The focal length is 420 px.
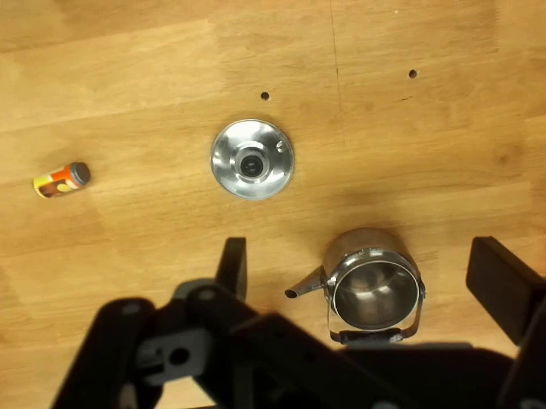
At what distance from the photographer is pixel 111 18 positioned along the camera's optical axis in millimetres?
427

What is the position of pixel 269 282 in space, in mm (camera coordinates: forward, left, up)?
(553, 4, -103)

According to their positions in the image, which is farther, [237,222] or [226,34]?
[237,222]

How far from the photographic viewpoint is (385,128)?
0.465 m

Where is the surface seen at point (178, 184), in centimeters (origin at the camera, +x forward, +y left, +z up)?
(50.0, 11.2, 2.3)

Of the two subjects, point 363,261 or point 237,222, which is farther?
point 237,222

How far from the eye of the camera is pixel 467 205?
1.642 ft

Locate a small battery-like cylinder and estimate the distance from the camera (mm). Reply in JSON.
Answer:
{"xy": [62, 180], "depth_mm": 472}

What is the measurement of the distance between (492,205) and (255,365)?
1.619 ft

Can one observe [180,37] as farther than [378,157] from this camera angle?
No

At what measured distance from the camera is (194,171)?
19.39 inches

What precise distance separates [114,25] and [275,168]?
22.0cm

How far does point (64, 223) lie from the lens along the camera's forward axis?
526mm

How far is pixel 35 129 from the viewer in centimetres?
47.8

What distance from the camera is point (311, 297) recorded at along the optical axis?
0.562m

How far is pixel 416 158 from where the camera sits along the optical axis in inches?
18.81

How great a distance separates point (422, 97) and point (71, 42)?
0.373 meters

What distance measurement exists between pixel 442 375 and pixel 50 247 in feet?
1.823
